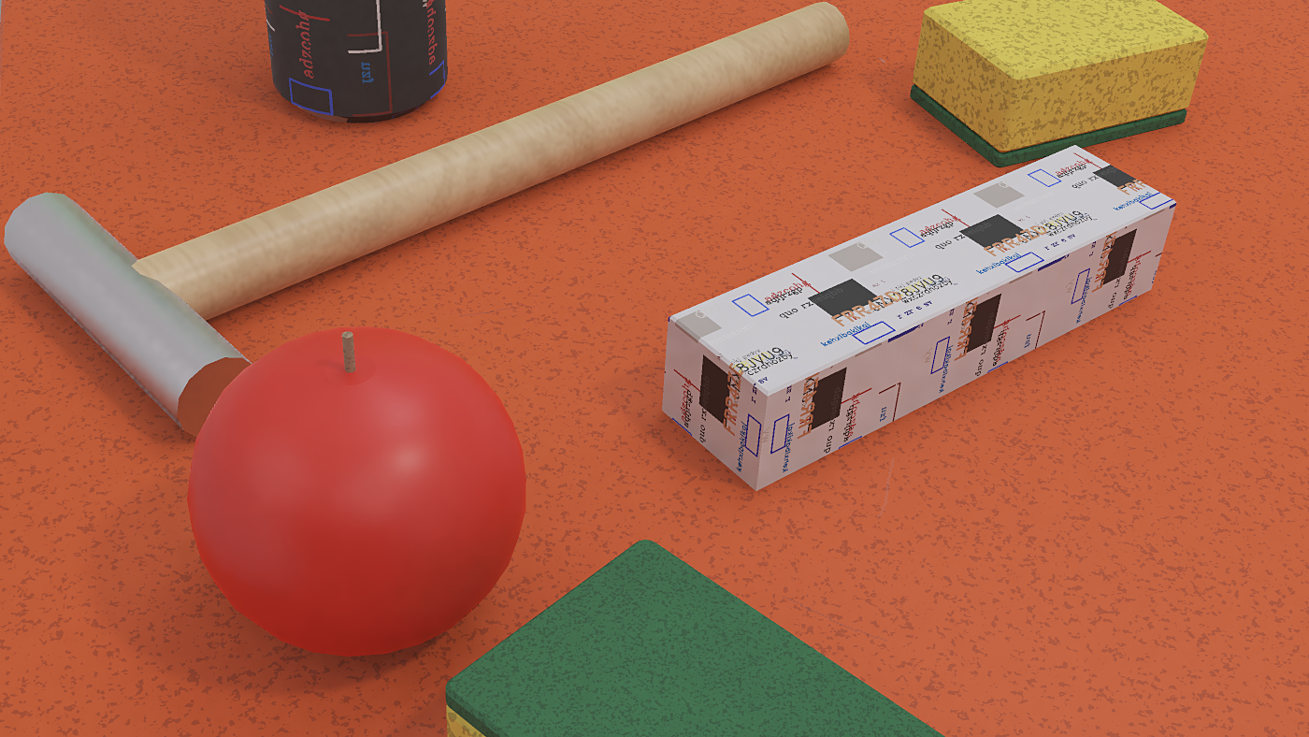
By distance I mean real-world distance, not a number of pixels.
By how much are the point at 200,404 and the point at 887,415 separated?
20.1cm

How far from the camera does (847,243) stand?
1.649 feet

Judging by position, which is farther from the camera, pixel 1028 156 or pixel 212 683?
pixel 1028 156

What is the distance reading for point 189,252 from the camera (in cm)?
50.0

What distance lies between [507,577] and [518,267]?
0.477ft

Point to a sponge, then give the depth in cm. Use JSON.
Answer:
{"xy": [1054, 72], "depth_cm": 59.7}

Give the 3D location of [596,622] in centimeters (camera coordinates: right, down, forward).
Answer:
(-1.4, 6.0, 38.1)

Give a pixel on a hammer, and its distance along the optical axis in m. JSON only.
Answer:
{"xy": [372, 209], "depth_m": 0.533}

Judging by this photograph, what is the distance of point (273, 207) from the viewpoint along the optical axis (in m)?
0.569

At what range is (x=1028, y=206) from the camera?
1.723 ft

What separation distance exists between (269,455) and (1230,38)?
0.513m

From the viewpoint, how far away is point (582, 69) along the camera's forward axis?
2.166 feet

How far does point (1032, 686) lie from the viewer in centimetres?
41.3

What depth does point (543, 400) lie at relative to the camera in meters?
0.493

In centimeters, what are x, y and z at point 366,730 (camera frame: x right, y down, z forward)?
(-6.9, 8.7, 39.1)

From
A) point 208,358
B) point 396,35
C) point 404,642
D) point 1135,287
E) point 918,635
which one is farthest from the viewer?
point 396,35

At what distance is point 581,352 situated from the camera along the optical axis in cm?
51.3

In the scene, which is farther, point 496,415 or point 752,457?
point 752,457

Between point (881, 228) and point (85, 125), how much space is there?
30.3cm
